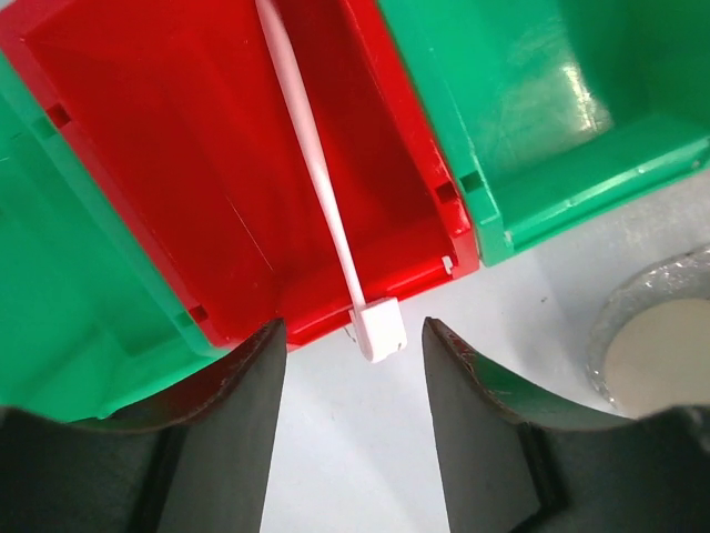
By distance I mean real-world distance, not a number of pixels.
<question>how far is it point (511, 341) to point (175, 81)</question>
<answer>~24.2 cm.</answer>
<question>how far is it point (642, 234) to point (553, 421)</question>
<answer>~22.9 cm.</answer>
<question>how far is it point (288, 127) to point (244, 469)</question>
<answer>~17.9 cm.</answer>
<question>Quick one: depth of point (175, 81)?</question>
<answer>~21.9 cm.</answer>
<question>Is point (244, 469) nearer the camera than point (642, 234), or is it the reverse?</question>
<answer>Point (244, 469).</answer>
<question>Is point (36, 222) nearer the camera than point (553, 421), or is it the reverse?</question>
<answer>Point (553, 421).</answer>
